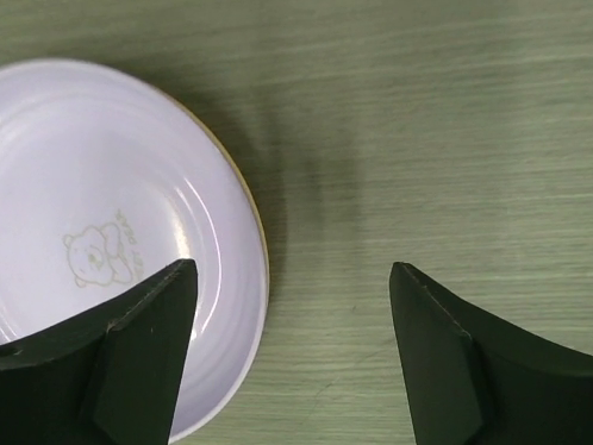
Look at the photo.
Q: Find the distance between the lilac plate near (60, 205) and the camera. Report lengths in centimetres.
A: About 24.3 cm.
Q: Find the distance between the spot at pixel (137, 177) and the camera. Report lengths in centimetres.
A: About 23.2 cm.
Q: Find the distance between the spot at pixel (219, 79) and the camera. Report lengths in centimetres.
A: About 23.2 cm.
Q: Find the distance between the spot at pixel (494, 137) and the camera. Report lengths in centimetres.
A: About 21.8 cm.
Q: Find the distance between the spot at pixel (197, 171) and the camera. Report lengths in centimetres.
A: About 22.0 cm.
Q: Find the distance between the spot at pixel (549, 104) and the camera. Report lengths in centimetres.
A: About 21.2 cm.
